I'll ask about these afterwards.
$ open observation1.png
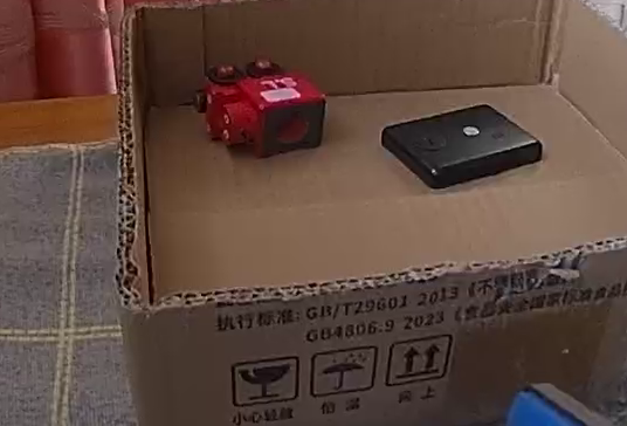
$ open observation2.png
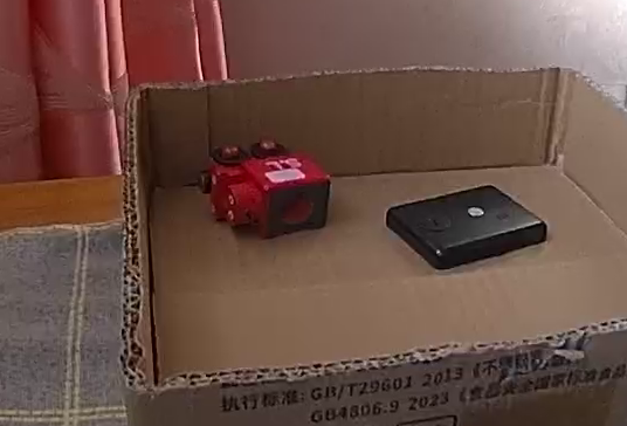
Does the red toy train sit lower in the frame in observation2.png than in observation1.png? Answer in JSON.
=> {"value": "yes"}
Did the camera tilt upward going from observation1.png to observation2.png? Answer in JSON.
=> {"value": "yes"}
